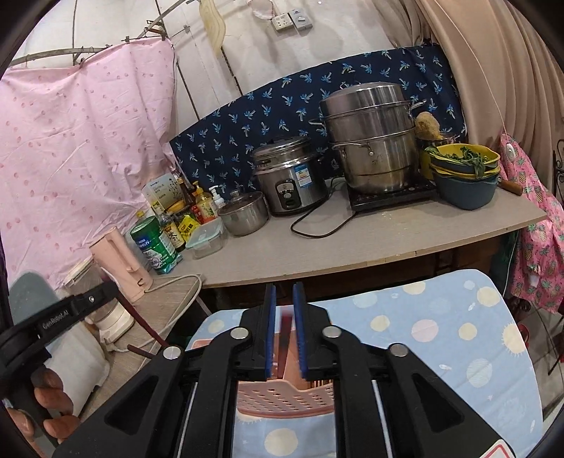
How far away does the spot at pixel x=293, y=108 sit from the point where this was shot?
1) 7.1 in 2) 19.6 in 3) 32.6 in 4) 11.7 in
3) 32.6 in
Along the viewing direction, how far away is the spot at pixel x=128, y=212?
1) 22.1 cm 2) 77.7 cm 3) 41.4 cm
2) 77.7 cm
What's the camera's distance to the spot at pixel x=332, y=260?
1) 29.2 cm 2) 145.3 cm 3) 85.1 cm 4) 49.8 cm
4) 49.8 cm
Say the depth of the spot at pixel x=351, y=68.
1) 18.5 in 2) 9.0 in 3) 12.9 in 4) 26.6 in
4) 26.6 in
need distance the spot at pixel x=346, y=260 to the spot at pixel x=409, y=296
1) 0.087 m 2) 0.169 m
2) 0.169 m
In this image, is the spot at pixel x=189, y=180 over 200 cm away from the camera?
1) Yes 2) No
2) No
